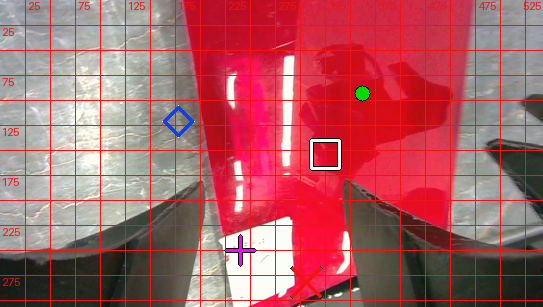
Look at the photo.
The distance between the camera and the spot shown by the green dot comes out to 0.23 meters.
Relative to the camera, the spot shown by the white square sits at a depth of 0.23 meters.
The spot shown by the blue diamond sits 0.19 meters from the camera.
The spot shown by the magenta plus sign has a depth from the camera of 0.22 meters.
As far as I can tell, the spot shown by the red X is 0.26 meters from the camera.
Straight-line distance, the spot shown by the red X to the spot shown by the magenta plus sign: 0.08 meters.
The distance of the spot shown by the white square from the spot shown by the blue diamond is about 0.12 meters.
